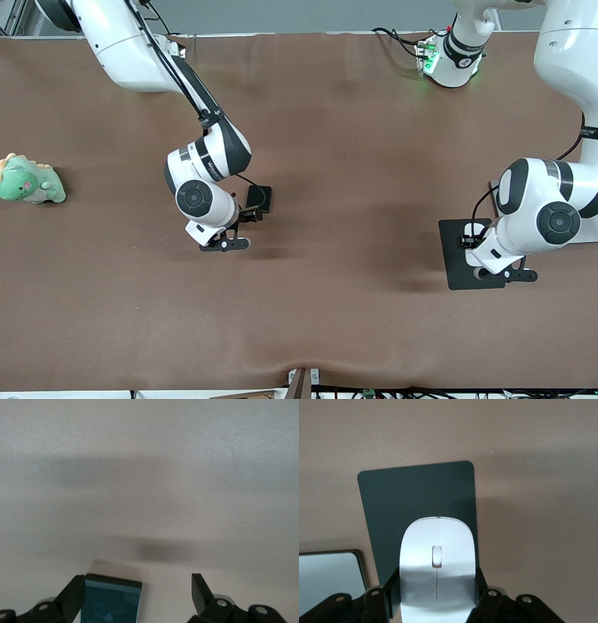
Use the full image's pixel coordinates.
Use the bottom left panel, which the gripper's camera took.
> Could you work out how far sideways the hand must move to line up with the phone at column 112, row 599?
left: 1.3 in
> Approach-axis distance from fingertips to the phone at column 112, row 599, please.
about 1.7 in
